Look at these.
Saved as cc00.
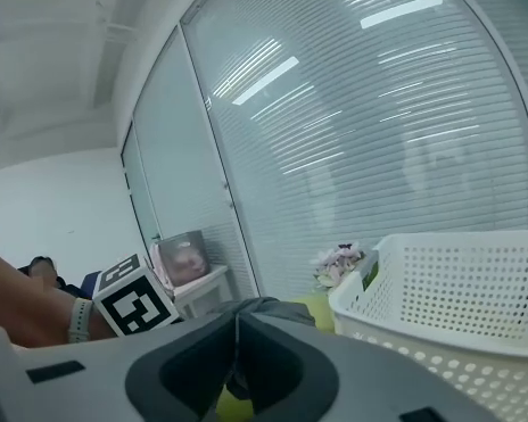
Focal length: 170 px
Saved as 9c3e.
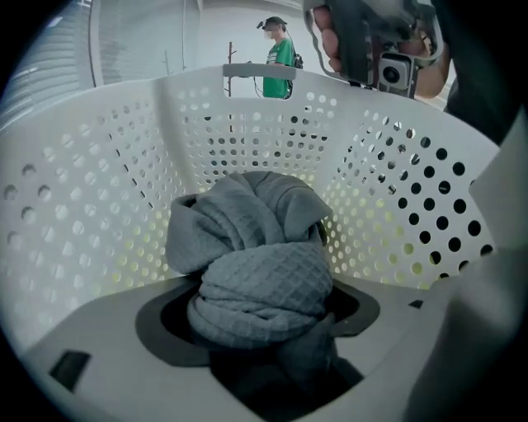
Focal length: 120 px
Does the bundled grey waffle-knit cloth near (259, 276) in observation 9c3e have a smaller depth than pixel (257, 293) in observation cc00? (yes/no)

yes

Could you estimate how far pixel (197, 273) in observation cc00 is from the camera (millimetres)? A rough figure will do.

806 millimetres

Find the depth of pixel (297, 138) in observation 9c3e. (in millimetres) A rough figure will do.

156 millimetres

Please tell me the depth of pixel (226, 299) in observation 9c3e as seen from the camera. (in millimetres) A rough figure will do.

65 millimetres

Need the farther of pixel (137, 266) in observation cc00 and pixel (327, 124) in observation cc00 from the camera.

pixel (327, 124) in observation cc00

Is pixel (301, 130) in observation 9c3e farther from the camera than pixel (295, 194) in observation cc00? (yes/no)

no

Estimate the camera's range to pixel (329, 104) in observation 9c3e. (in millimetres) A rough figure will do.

118 millimetres

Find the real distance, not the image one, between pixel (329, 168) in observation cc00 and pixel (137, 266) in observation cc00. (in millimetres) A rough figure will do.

551 millimetres

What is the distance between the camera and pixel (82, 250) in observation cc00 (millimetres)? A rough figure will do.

1360 millimetres

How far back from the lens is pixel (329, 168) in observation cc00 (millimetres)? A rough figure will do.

532 millimetres

